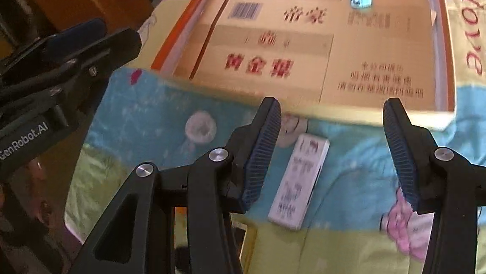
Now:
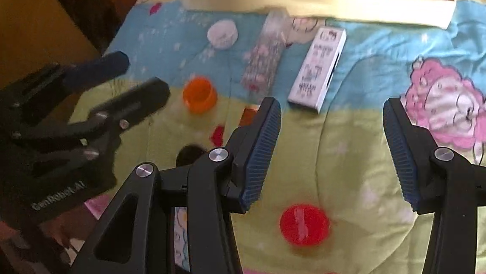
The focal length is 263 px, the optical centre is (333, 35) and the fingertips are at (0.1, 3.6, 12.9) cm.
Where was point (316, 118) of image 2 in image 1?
[297, 234]
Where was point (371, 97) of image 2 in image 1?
[352, 217]
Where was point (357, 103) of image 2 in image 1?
[338, 222]
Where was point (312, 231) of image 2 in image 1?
out of view
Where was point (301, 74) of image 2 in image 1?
[280, 192]
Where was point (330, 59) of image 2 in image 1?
[311, 177]
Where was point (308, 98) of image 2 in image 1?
[288, 219]
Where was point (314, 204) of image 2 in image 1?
out of view
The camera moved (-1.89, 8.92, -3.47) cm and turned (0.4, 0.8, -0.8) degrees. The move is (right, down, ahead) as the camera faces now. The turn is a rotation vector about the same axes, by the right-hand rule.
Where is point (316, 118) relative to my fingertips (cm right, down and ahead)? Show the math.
Same point in image 1: (297, 234)
Lens distortion: too large to triangulate
Estimated depth ≈ 19.0 cm
Right of the camera ≈ -1.3 cm
Down from the camera ≈ 6.2 cm
From the fingertips = (right, down, depth) - fingertips = (-1.3, 6.2, 19.0) - (0.1, 3.6, 12.9) = (-1.4, 2.6, 6.1) cm
Between the fingers? no
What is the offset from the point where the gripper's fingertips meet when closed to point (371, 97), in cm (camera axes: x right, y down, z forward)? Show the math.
Same point in image 1: (352, 217)
Lens distortion: too large to triangulate
Estimated depth ≈ 19.6 cm
Right of the camera = (x - centre x) * depth / focal length = (371 - 333) * 19.6 / 263 = 2.8 cm
Down from the camera = (y - centre y) * depth / focal length = (97 - 35) * 19.6 / 263 = 4.6 cm
From the fingertips = (right, down, depth) - fingertips = (2.8, 4.6, 19.6) - (0.1, 3.6, 12.9) = (2.7, 1.0, 6.7) cm
Between the fingers? no
